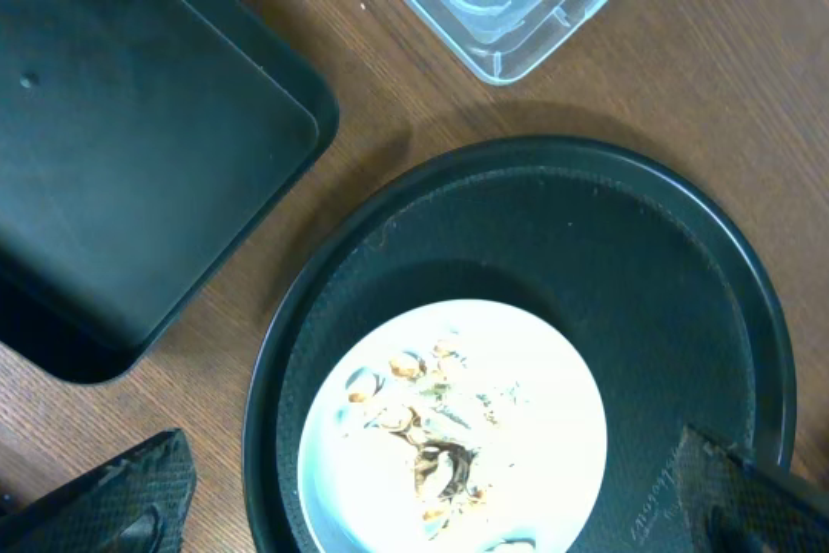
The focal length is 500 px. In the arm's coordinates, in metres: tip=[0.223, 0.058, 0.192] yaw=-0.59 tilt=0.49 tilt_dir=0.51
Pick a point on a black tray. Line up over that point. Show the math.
Black tray: at (142, 117)
Where the gripper would land: (356, 324)
Offset right in the picture ~ -0.113 m
Offset up in the picture ~ 0.112 m
Picture right, in the arm's axes = (cos(yaw), sin(yaw)) = (cos(-0.59), sin(-0.59)) = (0.831, -0.556)
Picture up, in the arm's axes = (-sin(yaw), cos(yaw)) = (0.556, 0.831)
Move = offset right * picture right + offset up * picture up = -0.113 * (0.831, -0.556) + 0.112 * (0.556, 0.831) = (-0.032, 0.156) m
Goal = tip + move = (0.223, 0.058) + (-0.032, 0.156) = (0.191, 0.214) m
Length of the move = sqrt((-0.032)**2 + 0.156**2) = 0.159 m
Lined up already (within 0.02 m)? 0.159 >= 0.02, so no
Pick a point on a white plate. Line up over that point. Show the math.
White plate: at (353, 478)
Where the gripper would land: (356, 324)
Offset right in the picture ~ -0.001 m
Offset up in the picture ~ -0.091 m
Picture right, in the arm's axes = (cos(yaw), sin(yaw)) = (cos(-0.59), sin(-0.59)) = (0.831, -0.556)
Picture up, in the arm's axes = (-sin(yaw), cos(yaw)) = (0.556, 0.831)
Move = offset right * picture right + offset up * picture up = -0.001 * (0.831, -0.556) + (-0.091) * (0.556, 0.831) = (-0.051, -0.075) m
Goal = tip + move = (0.223, 0.058) + (-0.051, -0.075) = (0.172, -0.017) m
Length of the move = sqrt((-0.051)**2 + (-0.075)**2) = 0.091 m
Lined up already (within 0.02 m)? 0.091 >= 0.02, so no
